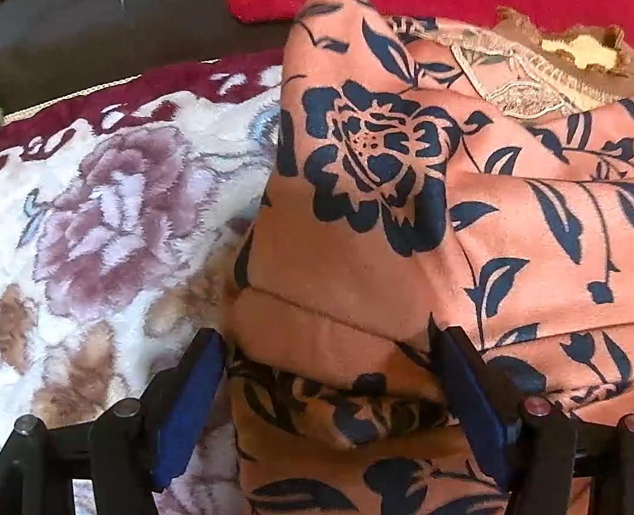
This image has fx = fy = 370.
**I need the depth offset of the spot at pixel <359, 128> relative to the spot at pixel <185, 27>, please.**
-10.7 cm

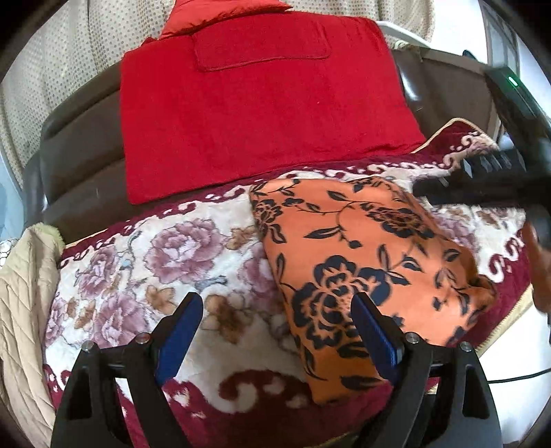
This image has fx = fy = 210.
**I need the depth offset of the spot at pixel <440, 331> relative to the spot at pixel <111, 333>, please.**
-9.4 cm

